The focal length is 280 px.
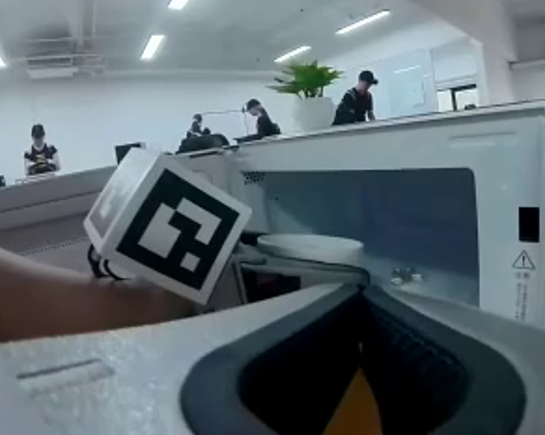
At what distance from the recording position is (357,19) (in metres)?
3.844

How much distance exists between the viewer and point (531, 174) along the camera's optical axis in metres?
0.109

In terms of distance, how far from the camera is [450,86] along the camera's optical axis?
3.743 metres

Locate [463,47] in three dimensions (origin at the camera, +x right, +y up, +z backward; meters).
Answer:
(3.052, 2.770, -3.337)

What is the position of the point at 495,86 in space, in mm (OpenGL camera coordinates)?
(3596, 2064, -3298)

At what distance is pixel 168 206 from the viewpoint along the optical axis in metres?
0.160

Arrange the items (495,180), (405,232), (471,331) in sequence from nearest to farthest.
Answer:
1. (471,331)
2. (495,180)
3. (405,232)

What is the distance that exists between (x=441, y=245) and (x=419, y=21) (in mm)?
5041

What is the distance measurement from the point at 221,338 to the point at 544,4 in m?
6.285

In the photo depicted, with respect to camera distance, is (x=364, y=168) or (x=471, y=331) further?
(x=364, y=168)

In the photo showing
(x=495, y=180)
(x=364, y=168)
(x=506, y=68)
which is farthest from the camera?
(x=506, y=68)

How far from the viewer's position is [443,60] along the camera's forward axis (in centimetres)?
364.8

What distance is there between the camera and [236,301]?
7.68 inches

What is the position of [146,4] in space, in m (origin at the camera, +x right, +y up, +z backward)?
(-2.008, 2.802, -3.373)

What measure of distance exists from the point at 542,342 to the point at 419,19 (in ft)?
17.399

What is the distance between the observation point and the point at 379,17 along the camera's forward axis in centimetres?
363.3

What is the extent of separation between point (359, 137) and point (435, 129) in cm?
6.1

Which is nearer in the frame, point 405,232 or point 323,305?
point 323,305

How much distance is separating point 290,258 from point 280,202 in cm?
20.5

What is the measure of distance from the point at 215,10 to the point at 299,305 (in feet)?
15.921

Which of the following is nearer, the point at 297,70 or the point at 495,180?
the point at 495,180

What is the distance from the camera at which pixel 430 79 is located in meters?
3.801

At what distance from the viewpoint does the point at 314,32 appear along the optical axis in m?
4.406
